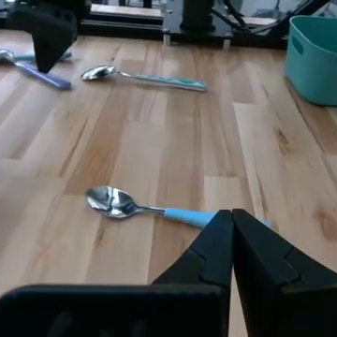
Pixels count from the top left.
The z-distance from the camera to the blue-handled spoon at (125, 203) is 10.4 inches.
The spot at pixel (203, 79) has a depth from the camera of 17.7 inches.
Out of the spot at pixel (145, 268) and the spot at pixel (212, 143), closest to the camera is the spot at pixel (145, 268).
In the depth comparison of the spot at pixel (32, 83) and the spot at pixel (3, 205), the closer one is the spot at pixel (3, 205).
